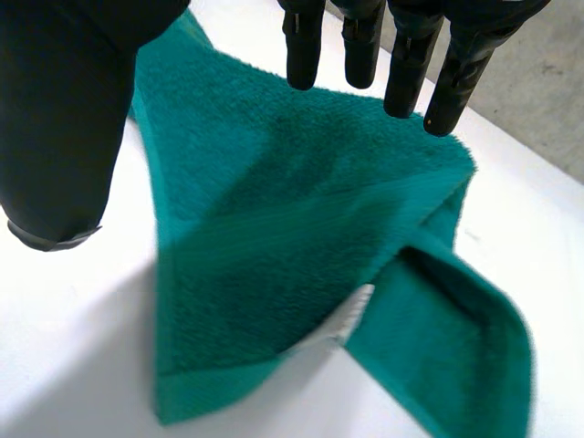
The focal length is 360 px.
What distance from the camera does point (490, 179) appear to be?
0.43m

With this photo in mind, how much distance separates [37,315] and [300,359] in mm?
117

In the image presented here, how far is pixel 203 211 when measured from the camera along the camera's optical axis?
0.688 ft

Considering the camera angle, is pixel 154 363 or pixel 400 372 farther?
pixel 400 372

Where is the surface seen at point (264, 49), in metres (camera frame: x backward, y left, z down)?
(-0.407, 0.028, -0.189)

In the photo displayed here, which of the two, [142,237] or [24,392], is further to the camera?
[142,237]

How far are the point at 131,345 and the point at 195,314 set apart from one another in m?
0.03

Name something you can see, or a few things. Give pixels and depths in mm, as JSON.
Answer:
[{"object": "towel", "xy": [274, 236], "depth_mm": 215}]

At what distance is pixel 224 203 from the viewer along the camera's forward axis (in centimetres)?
21.7

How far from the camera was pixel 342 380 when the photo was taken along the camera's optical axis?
181mm

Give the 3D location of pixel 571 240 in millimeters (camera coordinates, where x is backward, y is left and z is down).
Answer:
(-409, -325, 28)

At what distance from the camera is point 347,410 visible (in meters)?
0.17

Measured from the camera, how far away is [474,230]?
0.33 metres

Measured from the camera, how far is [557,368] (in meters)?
0.25

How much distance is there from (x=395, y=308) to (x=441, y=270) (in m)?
0.06

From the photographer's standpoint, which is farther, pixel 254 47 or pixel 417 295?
pixel 254 47

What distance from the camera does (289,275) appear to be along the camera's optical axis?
0.669 ft

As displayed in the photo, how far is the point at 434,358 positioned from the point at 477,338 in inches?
1.87
